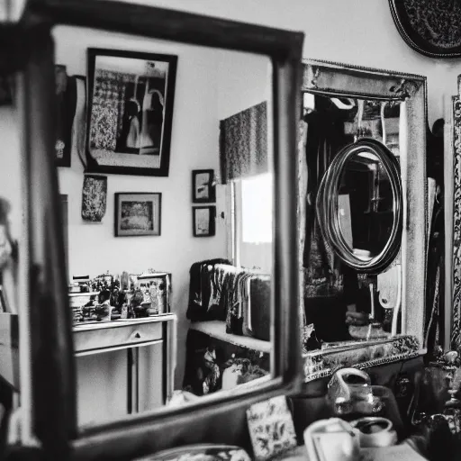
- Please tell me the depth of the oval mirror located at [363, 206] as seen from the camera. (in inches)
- 71.2 in
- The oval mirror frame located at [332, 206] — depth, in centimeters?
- 174.7 cm
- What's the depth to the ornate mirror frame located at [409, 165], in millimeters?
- 1867 mm
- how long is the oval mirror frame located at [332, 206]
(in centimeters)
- 29.8 cm
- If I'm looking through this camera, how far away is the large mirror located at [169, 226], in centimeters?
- 148.0 cm
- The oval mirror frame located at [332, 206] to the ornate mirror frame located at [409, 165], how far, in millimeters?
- 254 mm
